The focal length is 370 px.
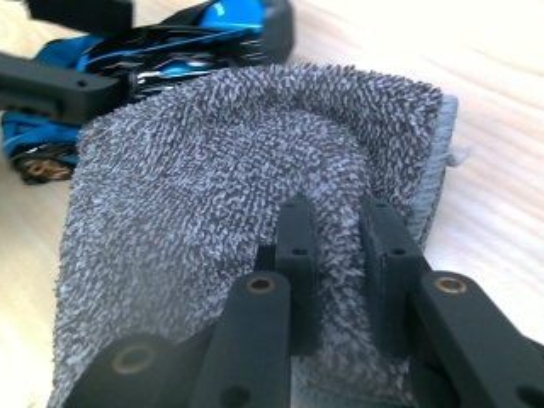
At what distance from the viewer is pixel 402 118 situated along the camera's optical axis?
0.282 feet

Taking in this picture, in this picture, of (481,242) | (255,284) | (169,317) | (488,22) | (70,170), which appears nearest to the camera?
(255,284)

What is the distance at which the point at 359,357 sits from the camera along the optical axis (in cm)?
7.1

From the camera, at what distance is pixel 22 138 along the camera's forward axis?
0.167 metres

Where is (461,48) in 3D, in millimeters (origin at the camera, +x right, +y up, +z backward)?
(82, 67, -152)

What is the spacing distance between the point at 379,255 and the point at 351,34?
0.135 metres

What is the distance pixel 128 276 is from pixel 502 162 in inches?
5.12

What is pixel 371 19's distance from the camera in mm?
171

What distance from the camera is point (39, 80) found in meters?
0.130

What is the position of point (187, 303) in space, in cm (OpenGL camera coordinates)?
(-2.0, -2.4, -9.2)

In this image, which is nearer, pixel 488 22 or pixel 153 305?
pixel 153 305

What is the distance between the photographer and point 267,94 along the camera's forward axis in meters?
0.104

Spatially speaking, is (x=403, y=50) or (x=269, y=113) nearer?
(x=269, y=113)

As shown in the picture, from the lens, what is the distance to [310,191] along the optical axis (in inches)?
3.54

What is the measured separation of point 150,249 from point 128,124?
0.047 meters

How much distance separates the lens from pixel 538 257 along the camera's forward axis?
0.376ft

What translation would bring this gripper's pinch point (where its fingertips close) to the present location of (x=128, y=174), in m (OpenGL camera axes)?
(-0.061, 0.015, -0.005)

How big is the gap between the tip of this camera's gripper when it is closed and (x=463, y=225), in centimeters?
5.2

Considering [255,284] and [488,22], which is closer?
[255,284]

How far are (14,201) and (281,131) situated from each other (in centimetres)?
15.7

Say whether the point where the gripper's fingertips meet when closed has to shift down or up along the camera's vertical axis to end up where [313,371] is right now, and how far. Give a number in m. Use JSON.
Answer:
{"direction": "down", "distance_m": 0.027}

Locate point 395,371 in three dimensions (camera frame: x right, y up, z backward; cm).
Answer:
(2.4, -3.2, -6.9)

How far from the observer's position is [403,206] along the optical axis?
0.277 feet

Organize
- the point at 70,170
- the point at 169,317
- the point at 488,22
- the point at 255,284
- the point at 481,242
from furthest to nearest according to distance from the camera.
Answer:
the point at 70,170 → the point at 488,22 → the point at 481,242 → the point at 169,317 → the point at 255,284

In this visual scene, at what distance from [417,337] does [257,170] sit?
0.056 m

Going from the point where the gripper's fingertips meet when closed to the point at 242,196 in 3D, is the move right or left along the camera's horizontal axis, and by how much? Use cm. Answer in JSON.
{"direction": "left", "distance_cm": 2.5}

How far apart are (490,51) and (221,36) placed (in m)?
0.112
